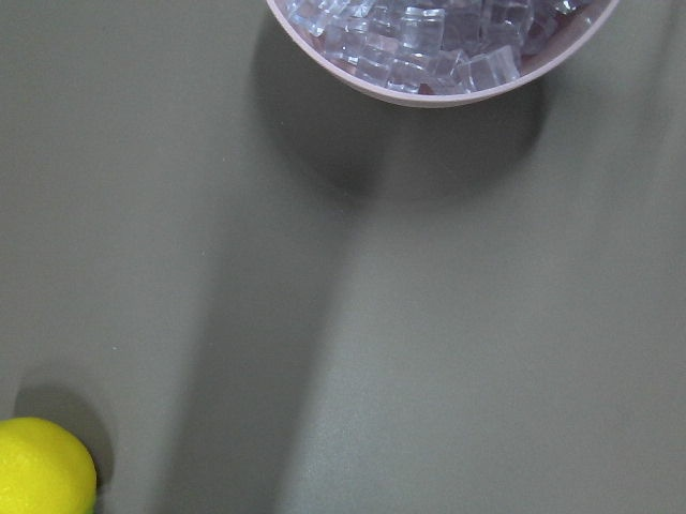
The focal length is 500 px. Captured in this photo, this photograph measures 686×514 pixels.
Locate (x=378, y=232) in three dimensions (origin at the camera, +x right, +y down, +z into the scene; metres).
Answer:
(0.024, -0.016, 0.346)

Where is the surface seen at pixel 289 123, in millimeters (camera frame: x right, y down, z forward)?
(-38, -93, 348)

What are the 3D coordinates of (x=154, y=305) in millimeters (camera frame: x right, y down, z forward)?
(-137, 36, 359)

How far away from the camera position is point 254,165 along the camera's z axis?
35.0cm

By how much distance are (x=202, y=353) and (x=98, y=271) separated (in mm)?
97

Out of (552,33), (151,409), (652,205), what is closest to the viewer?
(552,33)

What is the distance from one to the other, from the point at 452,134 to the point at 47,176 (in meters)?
0.293

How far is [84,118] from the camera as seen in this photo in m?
0.358

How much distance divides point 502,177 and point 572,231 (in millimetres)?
61

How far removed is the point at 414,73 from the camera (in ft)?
0.949

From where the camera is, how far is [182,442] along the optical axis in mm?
360

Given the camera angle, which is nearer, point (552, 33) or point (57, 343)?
point (552, 33)

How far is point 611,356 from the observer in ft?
1.109

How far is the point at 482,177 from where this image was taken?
1.116 feet

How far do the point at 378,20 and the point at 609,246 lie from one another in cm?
21.2

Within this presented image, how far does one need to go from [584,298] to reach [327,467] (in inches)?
8.46

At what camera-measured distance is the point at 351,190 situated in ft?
1.136

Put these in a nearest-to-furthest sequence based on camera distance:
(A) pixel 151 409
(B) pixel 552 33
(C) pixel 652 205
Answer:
(B) pixel 552 33 → (C) pixel 652 205 → (A) pixel 151 409

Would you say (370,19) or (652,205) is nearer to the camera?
(370,19)

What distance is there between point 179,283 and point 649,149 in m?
0.337

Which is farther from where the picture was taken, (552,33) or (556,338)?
(556,338)

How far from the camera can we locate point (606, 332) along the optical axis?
0.338 m

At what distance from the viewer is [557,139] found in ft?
1.102
